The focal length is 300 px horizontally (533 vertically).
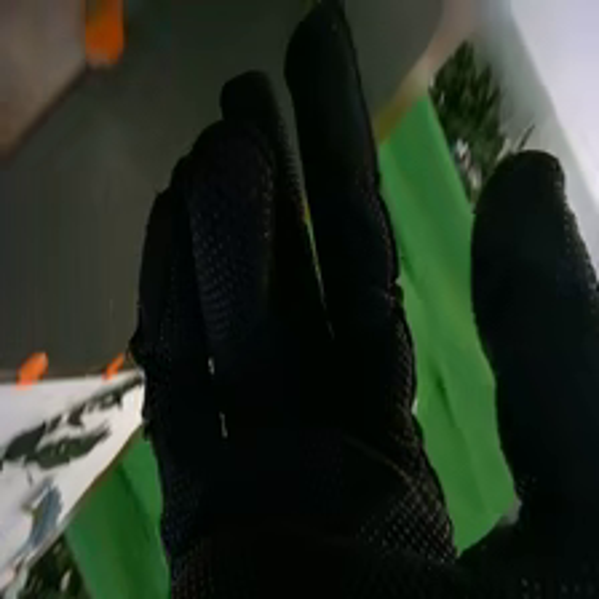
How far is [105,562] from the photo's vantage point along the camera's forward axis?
121.8 centimetres

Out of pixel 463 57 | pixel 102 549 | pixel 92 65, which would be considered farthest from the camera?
pixel 463 57

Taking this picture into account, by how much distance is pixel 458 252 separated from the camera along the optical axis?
1.31 m

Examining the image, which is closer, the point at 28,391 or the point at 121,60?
the point at 121,60

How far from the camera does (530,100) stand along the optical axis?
2.14 meters

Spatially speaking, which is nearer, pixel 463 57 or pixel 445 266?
pixel 445 266

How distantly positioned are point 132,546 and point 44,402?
1.26 m

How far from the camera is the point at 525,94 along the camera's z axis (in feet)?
7.05

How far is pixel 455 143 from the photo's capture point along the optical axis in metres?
2.54

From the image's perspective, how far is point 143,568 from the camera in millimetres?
1233

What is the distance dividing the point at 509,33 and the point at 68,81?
8.859 ft

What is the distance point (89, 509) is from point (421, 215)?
1.57m

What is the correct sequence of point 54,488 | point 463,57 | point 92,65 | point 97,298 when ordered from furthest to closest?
point 463,57 > point 54,488 > point 97,298 > point 92,65

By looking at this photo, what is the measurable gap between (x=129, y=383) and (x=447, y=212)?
4.357 ft

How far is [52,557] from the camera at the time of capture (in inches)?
93.54

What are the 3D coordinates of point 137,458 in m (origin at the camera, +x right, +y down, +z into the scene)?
(-0.708, 0.390, 1.290)

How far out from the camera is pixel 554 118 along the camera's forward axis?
2.10 meters

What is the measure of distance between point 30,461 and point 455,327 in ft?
4.50

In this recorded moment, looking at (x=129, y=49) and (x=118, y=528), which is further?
(x=118, y=528)

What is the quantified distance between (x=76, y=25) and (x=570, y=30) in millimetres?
2699

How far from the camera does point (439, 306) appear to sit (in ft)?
4.28

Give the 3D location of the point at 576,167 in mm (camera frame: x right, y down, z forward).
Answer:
(1934, -518, 2115)

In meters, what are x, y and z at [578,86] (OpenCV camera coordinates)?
(1.815, -0.777, 1.969)
